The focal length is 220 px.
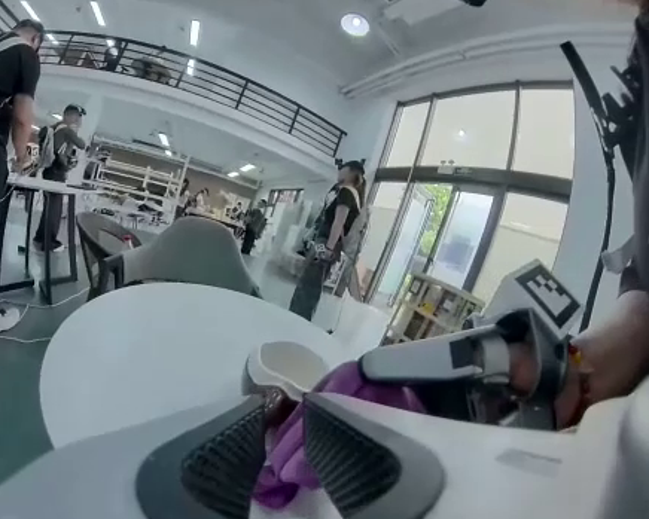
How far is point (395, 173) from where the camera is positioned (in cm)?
399.9

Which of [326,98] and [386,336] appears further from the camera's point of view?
[326,98]

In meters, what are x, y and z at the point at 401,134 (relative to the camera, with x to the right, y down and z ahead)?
(1.503, -2.368, 4.107)

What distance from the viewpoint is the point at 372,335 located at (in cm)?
270.1

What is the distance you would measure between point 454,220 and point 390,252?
1133 mm

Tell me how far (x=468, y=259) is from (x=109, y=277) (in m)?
3.618

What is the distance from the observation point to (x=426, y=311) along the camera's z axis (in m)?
2.015

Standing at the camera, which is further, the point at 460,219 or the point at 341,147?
the point at 341,147

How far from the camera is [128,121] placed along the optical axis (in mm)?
2855

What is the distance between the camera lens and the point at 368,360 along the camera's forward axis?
15.2 centimetres

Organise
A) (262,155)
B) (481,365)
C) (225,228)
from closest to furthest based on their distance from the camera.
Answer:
(481,365) → (225,228) → (262,155)

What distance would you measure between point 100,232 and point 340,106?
5038mm

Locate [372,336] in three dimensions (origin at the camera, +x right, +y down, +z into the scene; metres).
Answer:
(0.605, 0.920, 2.650)

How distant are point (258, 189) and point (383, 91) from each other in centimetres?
338.1

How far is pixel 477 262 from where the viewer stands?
2834 millimetres

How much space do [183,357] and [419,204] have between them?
4172mm

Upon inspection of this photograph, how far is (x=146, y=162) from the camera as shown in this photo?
3.401 metres

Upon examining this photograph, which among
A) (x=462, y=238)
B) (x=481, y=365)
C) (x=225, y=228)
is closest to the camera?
(x=481, y=365)

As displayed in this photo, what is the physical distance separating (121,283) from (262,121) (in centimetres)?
402.8

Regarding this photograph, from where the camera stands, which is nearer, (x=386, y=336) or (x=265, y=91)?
(x=386, y=336)

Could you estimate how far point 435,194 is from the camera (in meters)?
3.650

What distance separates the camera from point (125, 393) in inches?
6.10

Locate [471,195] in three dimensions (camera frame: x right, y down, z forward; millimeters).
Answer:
(2147, -954, 3118)
